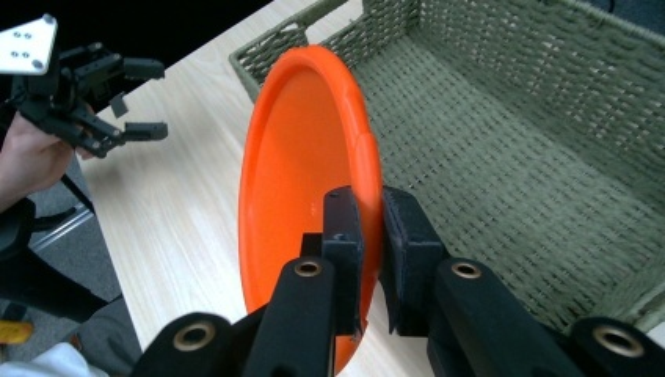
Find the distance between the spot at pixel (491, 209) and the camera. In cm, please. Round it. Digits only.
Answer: 34
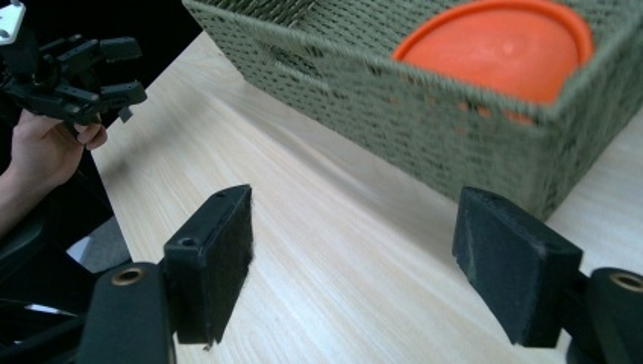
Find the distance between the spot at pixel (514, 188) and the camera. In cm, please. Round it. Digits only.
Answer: 16
